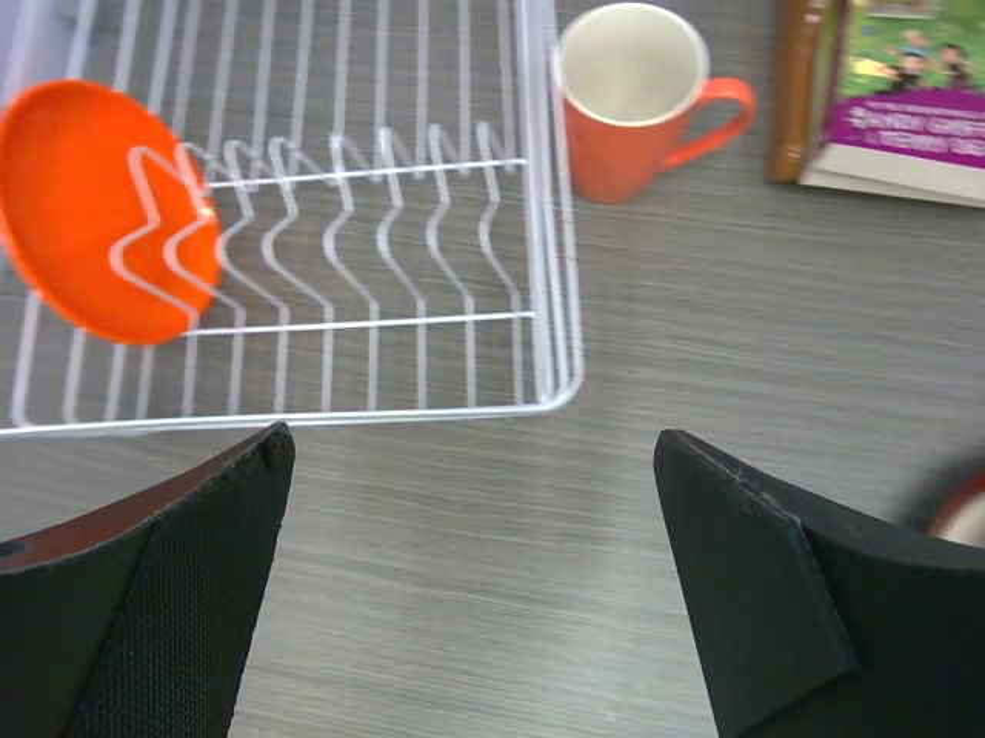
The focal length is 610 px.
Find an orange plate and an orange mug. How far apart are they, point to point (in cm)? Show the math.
Orange plate: at (70, 131), depth: about 32.5 cm
Orange mug: at (631, 62), depth: about 36.7 cm
Gap across the image: about 32.1 cm
Depth gap = 36.7 - 32.5 = 4.2 cm
Distance = sqrt(gap across the image^2 + depth gap^2) = sqrt(32.1^2 + 4.2^2) = 32.4 cm
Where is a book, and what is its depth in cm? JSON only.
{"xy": [894, 108], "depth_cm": 34.2}
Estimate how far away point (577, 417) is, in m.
0.381
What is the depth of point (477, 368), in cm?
39.2
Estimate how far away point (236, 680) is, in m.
0.115
